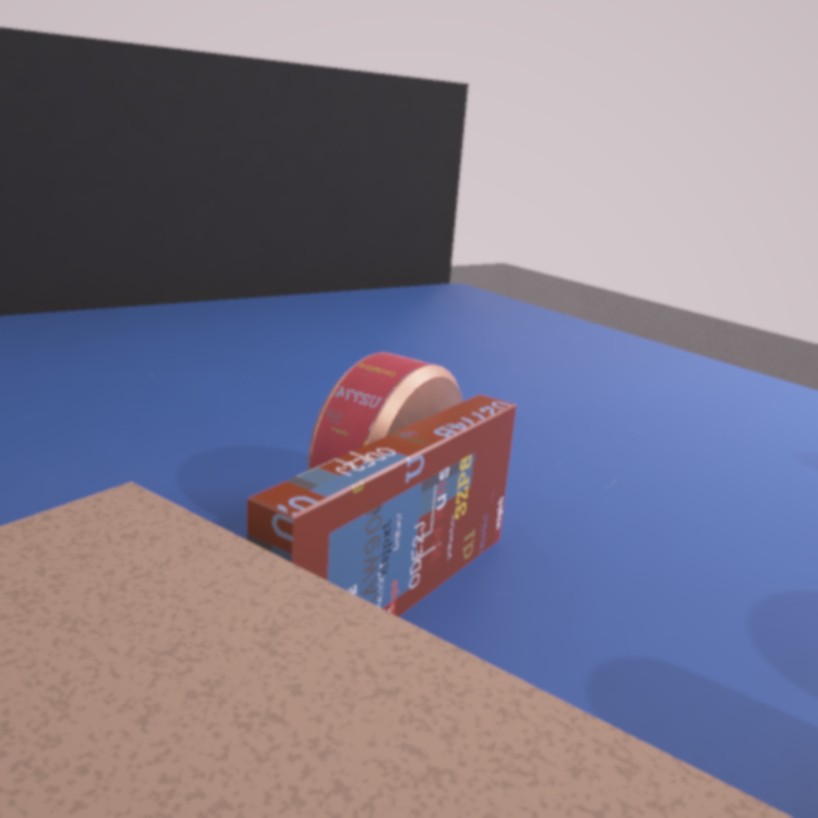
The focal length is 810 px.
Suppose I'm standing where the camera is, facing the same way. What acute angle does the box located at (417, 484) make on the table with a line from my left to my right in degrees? 55
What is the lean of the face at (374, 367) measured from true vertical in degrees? 75
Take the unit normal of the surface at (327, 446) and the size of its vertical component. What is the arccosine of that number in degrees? 72
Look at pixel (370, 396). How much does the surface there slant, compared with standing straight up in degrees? 52
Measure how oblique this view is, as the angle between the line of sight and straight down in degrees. 70
